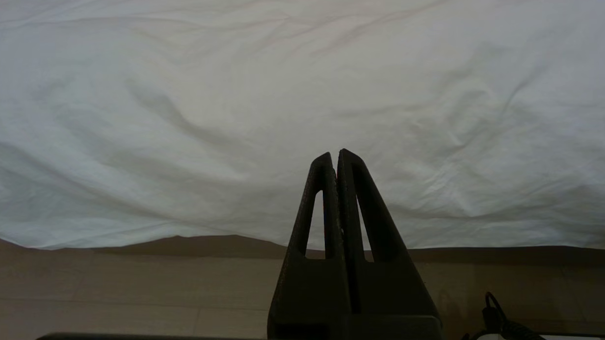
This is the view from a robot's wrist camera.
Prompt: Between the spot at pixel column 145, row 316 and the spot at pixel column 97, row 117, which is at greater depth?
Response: The spot at pixel column 145, row 316.

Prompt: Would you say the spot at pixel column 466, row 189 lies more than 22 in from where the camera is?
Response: Nope.

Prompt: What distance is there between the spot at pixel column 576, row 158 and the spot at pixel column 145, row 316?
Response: 33.3 in.

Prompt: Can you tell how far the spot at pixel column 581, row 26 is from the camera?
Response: 12.6 in.

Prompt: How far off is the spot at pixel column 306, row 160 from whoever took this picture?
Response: 12.9 in.

